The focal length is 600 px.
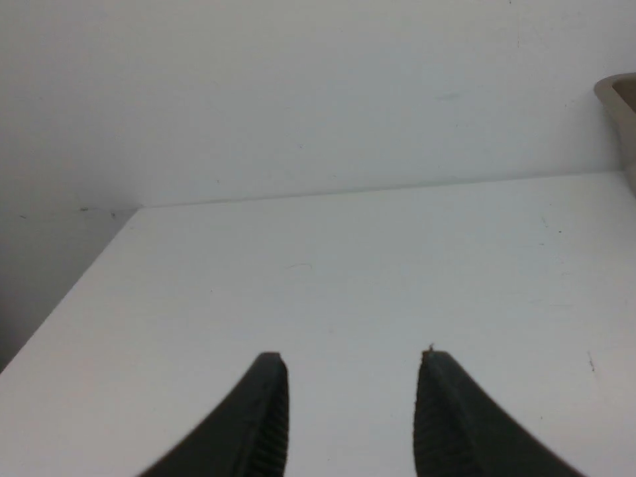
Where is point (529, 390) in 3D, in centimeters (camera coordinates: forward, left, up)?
(34.2, -12.2, -8.8)

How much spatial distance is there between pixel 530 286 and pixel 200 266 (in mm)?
267

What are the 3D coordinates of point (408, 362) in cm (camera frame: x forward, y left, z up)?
(37.6, -5.7, -7.8)

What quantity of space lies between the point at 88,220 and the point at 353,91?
0.317m

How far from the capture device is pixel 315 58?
0.538 m

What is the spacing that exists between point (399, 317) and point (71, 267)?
42.9 cm

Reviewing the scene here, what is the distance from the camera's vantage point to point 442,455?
9.5 cm

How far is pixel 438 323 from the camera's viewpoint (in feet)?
1.328

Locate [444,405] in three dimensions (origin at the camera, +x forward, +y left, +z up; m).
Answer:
(0.093, -0.020, -0.026)

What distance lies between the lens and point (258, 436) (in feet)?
0.273

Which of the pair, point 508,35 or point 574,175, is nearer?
point 508,35

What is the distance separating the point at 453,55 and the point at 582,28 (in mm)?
108

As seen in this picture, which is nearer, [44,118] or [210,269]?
[210,269]

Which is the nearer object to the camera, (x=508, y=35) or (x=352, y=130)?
(x=508, y=35)

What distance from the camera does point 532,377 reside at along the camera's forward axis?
0.351 meters

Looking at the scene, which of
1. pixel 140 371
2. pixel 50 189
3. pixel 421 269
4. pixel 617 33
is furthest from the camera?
pixel 50 189

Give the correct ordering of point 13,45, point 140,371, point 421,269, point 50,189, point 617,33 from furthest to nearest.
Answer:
point 50,189 → point 13,45 → point 617,33 → point 421,269 → point 140,371

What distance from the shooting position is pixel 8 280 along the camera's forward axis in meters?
0.704

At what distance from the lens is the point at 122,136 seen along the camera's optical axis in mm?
598

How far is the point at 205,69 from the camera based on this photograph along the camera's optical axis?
554 mm

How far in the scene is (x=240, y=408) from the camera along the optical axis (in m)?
0.091

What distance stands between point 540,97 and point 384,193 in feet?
0.546

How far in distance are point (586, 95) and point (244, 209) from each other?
335mm
